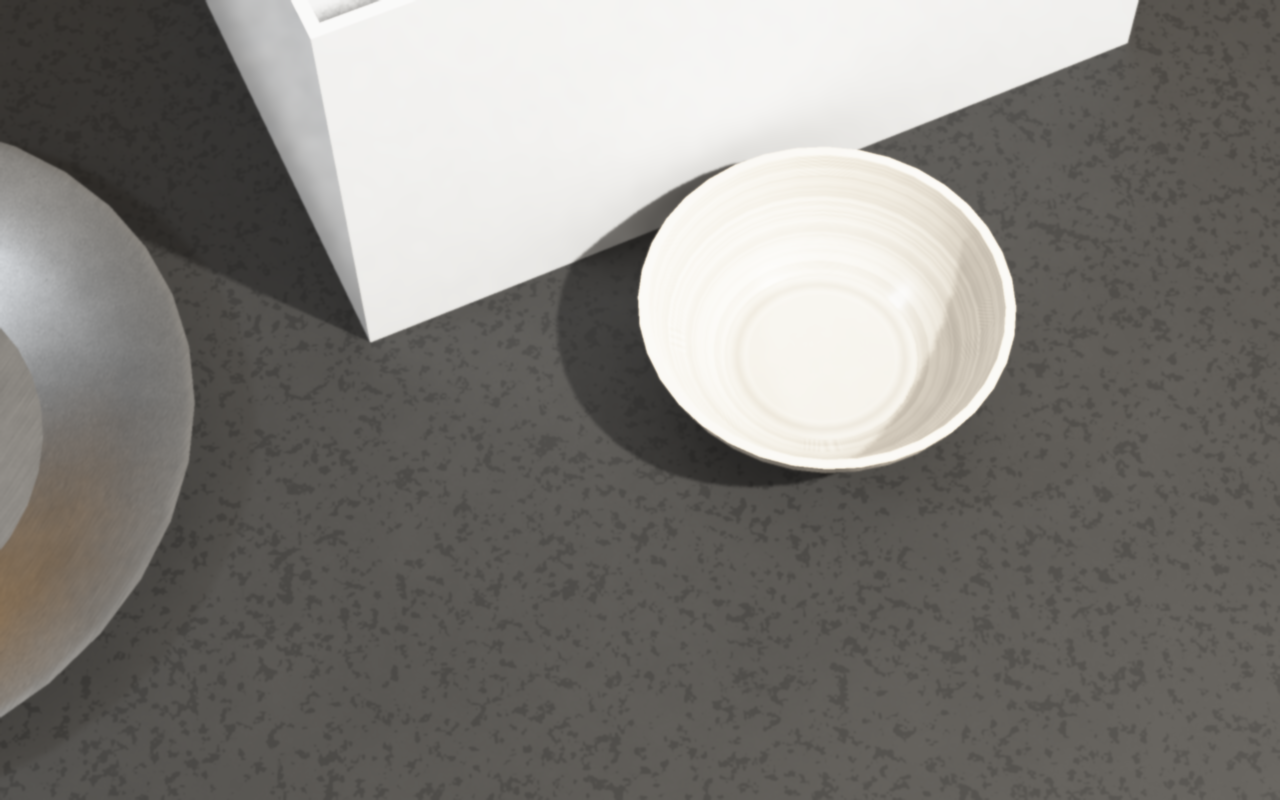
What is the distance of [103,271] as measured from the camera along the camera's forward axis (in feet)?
2.864

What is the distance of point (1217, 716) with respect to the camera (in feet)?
2.648

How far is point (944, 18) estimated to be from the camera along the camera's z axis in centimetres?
86.9

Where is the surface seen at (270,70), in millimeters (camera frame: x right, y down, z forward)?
(-123, -109, 847)

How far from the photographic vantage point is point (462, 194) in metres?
0.828

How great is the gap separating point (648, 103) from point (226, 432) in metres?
0.181

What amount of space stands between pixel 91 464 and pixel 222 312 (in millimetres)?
75

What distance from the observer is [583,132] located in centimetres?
82.9

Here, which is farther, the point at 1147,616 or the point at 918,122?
the point at 918,122

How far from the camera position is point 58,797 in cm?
79.7

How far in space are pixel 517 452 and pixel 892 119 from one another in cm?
18.4

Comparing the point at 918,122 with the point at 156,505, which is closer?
the point at 156,505

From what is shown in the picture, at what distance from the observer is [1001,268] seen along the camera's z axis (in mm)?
844

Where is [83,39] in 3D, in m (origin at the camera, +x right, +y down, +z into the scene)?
(-0.206, -0.133, 0.942)

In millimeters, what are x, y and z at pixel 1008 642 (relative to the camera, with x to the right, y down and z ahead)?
(119, 78, 820)

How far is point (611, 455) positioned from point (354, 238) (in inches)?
4.47

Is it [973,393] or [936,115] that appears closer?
[973,393]

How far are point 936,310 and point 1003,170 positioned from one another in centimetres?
7.2

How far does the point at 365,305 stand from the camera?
85.7cm

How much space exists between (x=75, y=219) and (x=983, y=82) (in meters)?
0.324

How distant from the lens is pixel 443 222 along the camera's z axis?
83.6 cm
